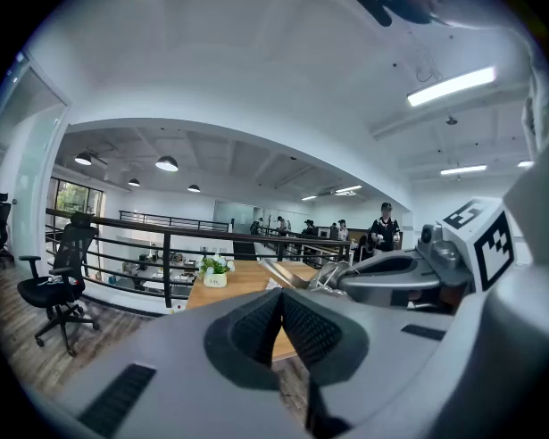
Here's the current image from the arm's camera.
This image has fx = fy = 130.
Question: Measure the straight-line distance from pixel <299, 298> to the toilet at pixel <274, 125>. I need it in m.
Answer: I can't find the toilet in this picture.

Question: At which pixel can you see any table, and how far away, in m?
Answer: <229, 280>, 0.75 m

